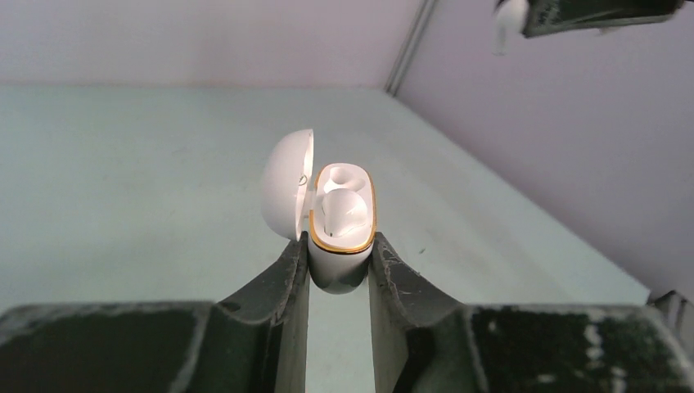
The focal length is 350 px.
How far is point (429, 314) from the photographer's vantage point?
0.069 meters

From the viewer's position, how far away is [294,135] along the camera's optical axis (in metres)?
0.130

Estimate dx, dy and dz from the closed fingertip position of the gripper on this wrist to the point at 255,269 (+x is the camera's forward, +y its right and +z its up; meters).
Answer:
(0.211, -0.094, -0.057)

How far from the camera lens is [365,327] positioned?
0.352 m

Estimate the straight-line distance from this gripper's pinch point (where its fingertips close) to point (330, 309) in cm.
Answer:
22.7

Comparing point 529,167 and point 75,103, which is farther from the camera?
point 529,167

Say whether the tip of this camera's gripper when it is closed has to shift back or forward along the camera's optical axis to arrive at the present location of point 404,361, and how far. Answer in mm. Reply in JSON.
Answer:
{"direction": "back", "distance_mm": 91}

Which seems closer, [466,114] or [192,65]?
[192,65]

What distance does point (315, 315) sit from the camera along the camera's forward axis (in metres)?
0.342

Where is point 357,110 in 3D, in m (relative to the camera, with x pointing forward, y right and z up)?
(0.761, 0.017, 0.187)

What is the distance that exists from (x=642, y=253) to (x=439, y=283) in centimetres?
46.3

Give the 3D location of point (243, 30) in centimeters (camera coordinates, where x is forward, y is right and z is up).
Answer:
(60.0, -18.2, 28.6)

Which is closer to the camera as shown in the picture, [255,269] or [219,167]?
[255,269]

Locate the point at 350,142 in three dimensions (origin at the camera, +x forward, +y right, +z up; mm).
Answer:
(641, 2, 100)

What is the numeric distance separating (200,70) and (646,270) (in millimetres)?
869

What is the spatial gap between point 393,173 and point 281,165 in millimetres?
501

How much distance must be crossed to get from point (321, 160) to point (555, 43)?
505 millimetres

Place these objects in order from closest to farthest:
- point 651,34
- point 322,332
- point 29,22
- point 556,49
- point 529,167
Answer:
point 322,332 < point 29,22 < point 651,34 < point 556,49 < point 529,167

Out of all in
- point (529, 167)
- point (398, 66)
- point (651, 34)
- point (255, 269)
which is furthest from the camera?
point (398, 66)

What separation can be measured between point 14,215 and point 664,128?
87.7 cm

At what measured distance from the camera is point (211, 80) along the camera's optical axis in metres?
0.621

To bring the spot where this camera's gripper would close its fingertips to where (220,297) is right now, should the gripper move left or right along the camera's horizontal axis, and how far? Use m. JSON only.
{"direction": "left", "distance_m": 0.116}

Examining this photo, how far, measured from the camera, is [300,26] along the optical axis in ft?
2.179

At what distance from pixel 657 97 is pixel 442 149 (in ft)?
1.194

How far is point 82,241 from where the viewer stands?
32.0 cm

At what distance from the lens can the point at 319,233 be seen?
0.373 feet

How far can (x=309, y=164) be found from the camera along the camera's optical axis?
0.124 meters
